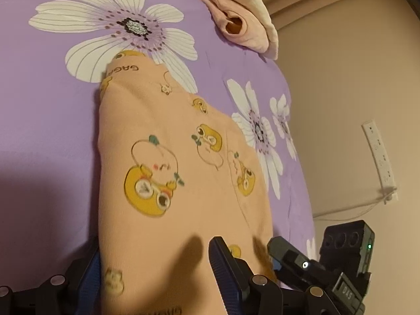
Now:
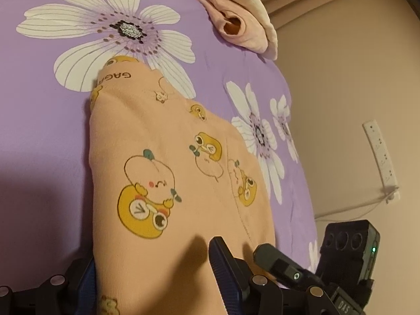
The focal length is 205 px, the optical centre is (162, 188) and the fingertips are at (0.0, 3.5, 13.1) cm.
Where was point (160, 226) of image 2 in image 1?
[163, 206]
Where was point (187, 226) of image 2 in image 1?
[189, 209]
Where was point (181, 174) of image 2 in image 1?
[183, 160]
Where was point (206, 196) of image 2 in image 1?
[207, 183]
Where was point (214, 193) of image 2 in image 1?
[214, 180]
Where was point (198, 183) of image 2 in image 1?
[200, 170]
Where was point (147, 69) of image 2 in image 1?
[153, 64]
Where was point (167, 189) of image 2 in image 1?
[171, 172]
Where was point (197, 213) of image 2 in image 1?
[199, 198]
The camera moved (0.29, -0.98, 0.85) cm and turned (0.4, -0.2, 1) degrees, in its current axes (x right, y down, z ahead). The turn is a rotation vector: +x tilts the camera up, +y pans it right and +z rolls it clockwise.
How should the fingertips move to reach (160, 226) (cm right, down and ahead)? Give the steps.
Same point in image 1: (163, 206)
Lens distortion: small
Corrected for the turn = (163, 206) rotated by (-0.4, 0.2, -1) degrees = (164, 207)
Shift in y = 207 - 226 = -19 px
Pixels from centre = 207 - 188 = 19 px
Depth = (focal length * move down - pixels from centre * move ahead) / shift = (205 * (-0.98) - 19 * 0.85) / (-19) = (-200.9 - 16.15) / (-19) = -217.05 / (-19) = 11.4 cm
Right of the camera = (x - centre x) * depth / focal length = (160 - 162) * 11.4 / 205 = -0.1 cm
Down from the camera = (y - centre y) * depth / focal length = (226 - 188) * 11.4 / 205 = 2.1 cm
From the fingertips = (right, down, depth) - fingertips = (-0.1, 2.1, 11.4) - (0.0, 3.5, 13.1) = (-0.1, -1.4, -1.7) cm
If I closed now, would that point be between the fingertips? maybe
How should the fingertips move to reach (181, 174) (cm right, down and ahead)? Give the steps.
Same point in image 1: (183, 160)
Lens distortion: small
Corrected for the turn = (183, 160) rotated by (-0.4, 0.2, -1) degrees = (183, 161)
Shift in y = 161 - 174 = -13 px
Pixels from centre = 161 - 188 = -27 px
Depth = (focal length * move down - pixels from centre * move ahead) / shift = (205 * (-0.98) - (-27) * 0.85) / (-13) = (-200.9 - (-22.95)) / (-13) = -177.95 / (-13) = 13.7 cm
Right of the camera = (x - centre x) * depth / focal length = (181 - 162) * 13.7 / 205 = 1.3 cm
Down from the camera = (y - centre y) * depth / focal length = (174 - 188) * 13.7 / 205 = -0.9 cm
From the fingertips = (right, down, depth) - fingertips = (1.3, -0.9, 13.7) - (0.0, 3.5, 13.1) = (1.3, -4.4, 0.6) cm
If I closed now, would that point be between the fingertips? no
